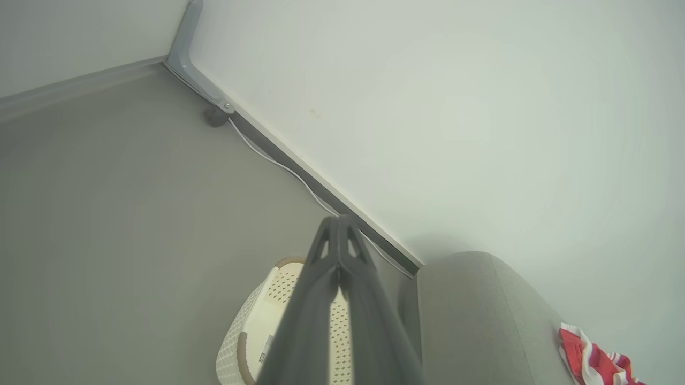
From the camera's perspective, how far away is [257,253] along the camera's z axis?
61.7 cm

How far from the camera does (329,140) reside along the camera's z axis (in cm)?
78.2

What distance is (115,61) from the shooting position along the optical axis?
1.743 ft

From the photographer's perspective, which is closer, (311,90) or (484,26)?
(484,26)

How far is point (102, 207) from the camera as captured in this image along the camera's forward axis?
0.45 metres

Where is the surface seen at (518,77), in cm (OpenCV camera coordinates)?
(40.4, -29.6, 58.8)

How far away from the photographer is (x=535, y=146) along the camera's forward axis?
0.67m

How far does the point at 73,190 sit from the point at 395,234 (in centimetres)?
85.7

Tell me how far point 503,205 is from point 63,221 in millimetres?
1028

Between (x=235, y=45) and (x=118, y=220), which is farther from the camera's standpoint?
(x=235, y=45)

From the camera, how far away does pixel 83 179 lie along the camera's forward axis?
1.478ft

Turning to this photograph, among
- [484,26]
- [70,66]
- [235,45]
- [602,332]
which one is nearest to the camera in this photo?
[70,66]

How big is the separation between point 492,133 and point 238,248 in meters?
0.70

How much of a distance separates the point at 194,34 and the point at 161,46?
0.10m

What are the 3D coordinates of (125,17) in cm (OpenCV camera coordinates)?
(-42.7, -36.5, 47.2)

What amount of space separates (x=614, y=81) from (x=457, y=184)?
0.42 m

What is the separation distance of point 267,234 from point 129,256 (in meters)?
0.29

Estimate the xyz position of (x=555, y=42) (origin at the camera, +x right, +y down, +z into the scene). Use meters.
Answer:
(0.456, -0.350, 0.534)

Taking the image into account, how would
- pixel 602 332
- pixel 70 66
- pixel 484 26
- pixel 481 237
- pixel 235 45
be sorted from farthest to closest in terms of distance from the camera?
pixel 602 332, pixel 481 237, pixel 235 45, pixel 484 26, pixel 70 66

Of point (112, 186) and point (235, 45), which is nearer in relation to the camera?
point (112, 186)

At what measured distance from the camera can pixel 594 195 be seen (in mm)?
702

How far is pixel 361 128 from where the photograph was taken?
741 millimetres

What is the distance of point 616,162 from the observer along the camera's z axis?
2.100 ft
